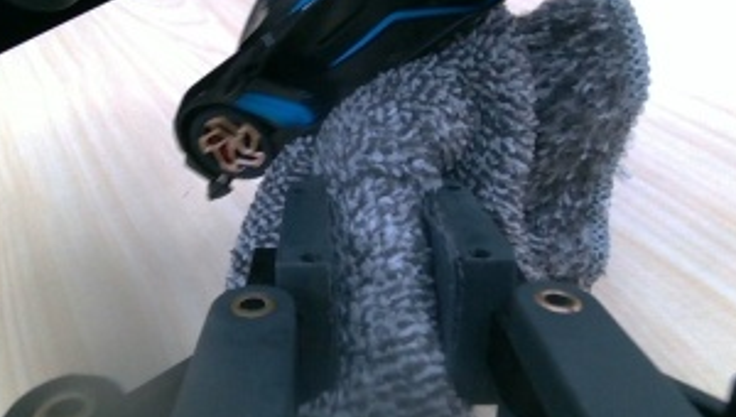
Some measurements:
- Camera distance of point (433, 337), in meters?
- 0.080 meters
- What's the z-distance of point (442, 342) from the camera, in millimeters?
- 81 millimeters
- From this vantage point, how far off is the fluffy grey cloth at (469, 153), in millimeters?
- 98 millimeters
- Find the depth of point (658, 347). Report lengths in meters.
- 0.170 meters
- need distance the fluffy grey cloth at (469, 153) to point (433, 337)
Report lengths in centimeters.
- 3.5 centimeters
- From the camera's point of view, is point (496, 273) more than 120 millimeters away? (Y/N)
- N
